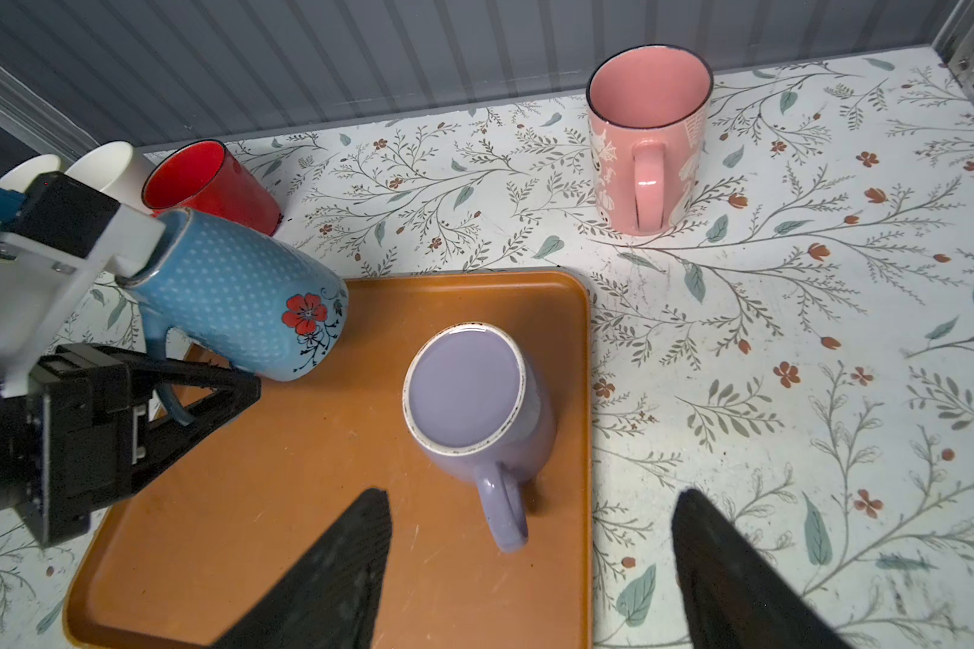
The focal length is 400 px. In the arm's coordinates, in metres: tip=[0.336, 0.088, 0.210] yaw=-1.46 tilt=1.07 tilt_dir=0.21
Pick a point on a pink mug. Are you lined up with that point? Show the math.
Pink mug: pixel (651, 87)
Where the gripper would land, going straight down: (585, 547)
Gap right in the picture ~ 0.084 m
Gap up in the picture ~ 0.290 m
Picture right, in the arm's axes = (cos(yaw), sin(yaw)) = (cos(-1.46), sin(-1.46)) = (0.111, -0.994)
Picture up, in the arm's axes = (-sin(yaw), cos(yaw)) = (0.994, 0.111)
Move = gap right * picture right + gap up * picture up = 0.084 * (0.111, -0.994) + 0.290 * (0.994, 0.111) = (0.298, -0.051) m
New position = tip + move = (0.336, 0.088) + (0.298, -0.051) = (0.634, 0.037) m
Distance to move = sqrt(0.298**2 + (-0.051)**2) = 0.302 m
Lined up (within 0.02 m)? 0.302 >= 0.02, so no
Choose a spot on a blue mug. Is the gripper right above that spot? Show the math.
Blue mug: pixel (227, 284)
Where the gripper would land, going straight down: (585, 547)
Gap right in the picture ~ -0.180 m
Gap up in the picture ~ 0.115 m
Picture right, in the arm's axes = (cos(yaw), sin(yaw)) = (cos(-1.46), sin(-1.46)) = (0.111, -0.994)
Picture up, in the arm's axes = (-sin(yaw), cos(yaw)) = (0.994, 0.111)
Move = gap right * picture right + gap up * picture up = -0.180 * (0.111, -0.994) + 0.115 * (0.994, 0.111) = (0.094, 0.192) m
New position = tip + move = (0.336, 0.088) + (0.094, 0.192) = (0.430, 0.280) m
Distance to move = sqrt(0.094**2 + 0.192**2) = 0.214 m
Lined up (within 0.02 m)? 0.214 >= 0.02, so no
